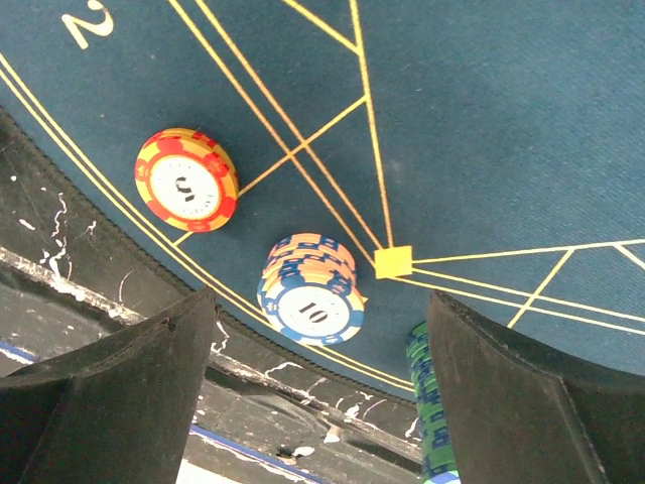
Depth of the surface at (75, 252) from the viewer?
approximately 20.1 centimeters
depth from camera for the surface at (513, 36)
approximately 11.6 centimeters
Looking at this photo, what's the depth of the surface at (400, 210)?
approximately 15.5 centimeters
